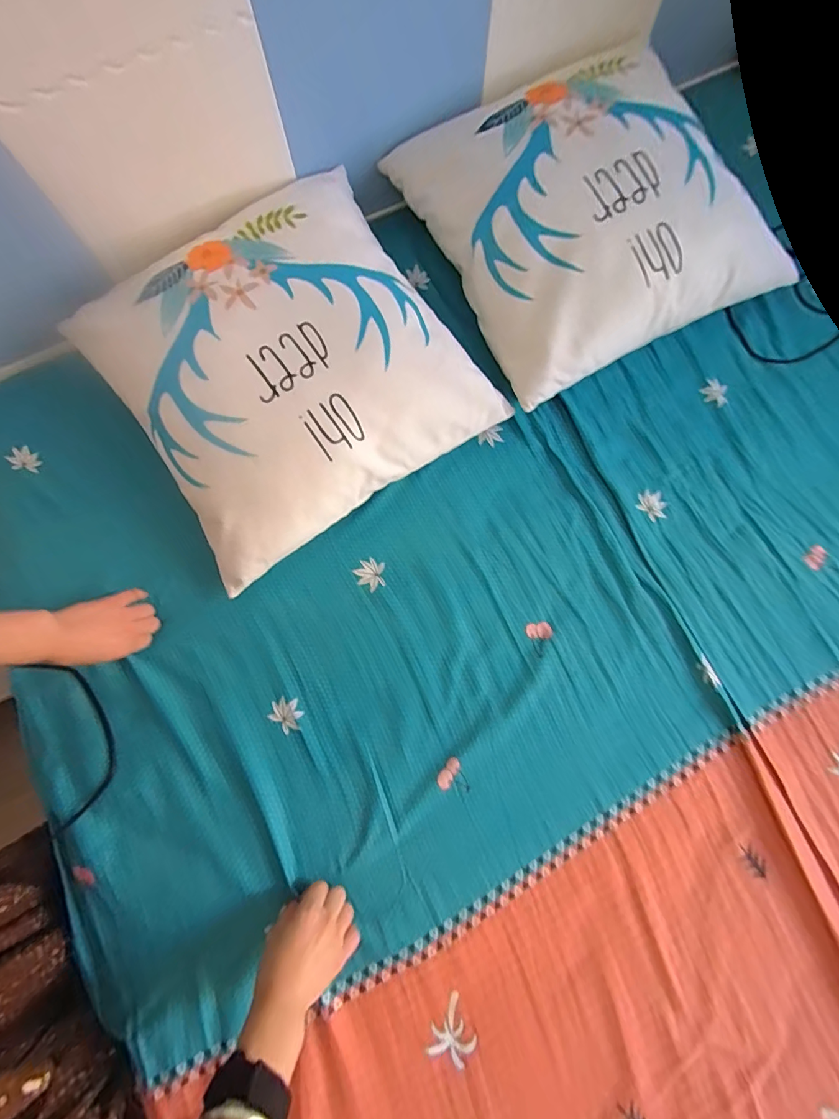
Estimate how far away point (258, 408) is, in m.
0.490
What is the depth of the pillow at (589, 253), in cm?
57.8
